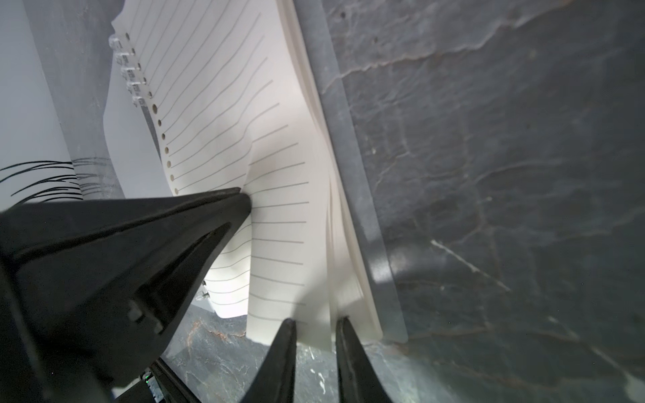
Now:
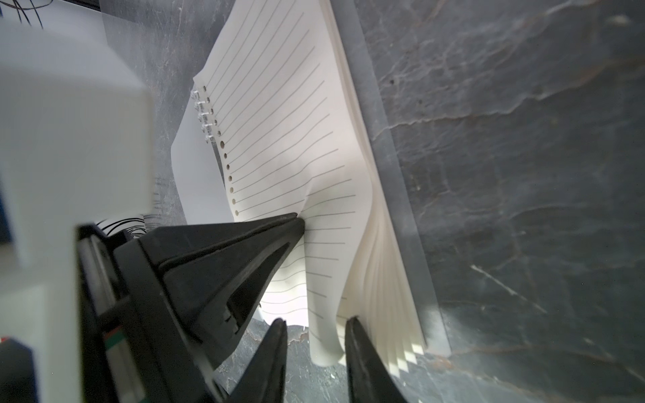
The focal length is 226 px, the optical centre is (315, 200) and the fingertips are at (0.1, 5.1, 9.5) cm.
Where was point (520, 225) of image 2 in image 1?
[487, 190]
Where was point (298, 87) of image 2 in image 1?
[231, 27]
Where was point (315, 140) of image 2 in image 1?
[253, 94]
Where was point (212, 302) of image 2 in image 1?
[98, 301]
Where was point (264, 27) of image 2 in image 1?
out of view
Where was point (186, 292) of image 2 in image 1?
[51, 291]
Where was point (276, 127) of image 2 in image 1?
[213, 82]
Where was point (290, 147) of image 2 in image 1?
[230, 107]
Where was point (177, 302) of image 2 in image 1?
[33, 306]
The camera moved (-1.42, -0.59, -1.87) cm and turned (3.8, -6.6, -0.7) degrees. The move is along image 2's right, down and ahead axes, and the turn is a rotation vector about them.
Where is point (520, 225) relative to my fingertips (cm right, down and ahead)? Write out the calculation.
Match in image 1: (487, 190)
Lens distortion: small, but non-square pixels can throw off triangulation
Depth ≈ 7.7 cm
Right of the camera = (x − centre x) × depth ÷ focal length = (520 − 315) × 7.7 ÷ 226 = 7.0 cm
Down from the camera = (y − centre y) × depth ÷ focal length = (225 − 200) × 7.7 ÷ 226 = 0.9 cm
Offset = (right, down, depth) − fingertips = (7.0, 0.9, 7.7) − (0.1, 5.1, 9.5) = (6.9, -4.2, -1.8) cm
Between the fingers? no
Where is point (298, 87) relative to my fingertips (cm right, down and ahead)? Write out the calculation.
Match in image 1: (231, 27)
Lens distortion: small
Without the rotation = (231, 27) rotated by (-3.8, 6.6, 0.7) degrees = (264, 54)
Disparity in x = 264 − 298 = -34 px
Pixels from centre = 264 − 315 = -51 px
Depth = (focal length × move right − pixels from centre × move ahead) ÷ disparity = (226 × (-1.42) − (-51) × (-1.87)) ÷ (-34) = (-320.92 − 95.37) ÷ (-34) = -416.29 ÷ (-34) = 12.2 cm
Right of the camera ≈ -0.9 cm
Down from the camera ≈ -5.7 cm
Offset = (right, down, depth) − fingertips = (-0.9, -5.7, 12.2) − (0.1, 5.1, 9.5) = (-1.0, -10.8, 2.7) cm
Between the fingers? no
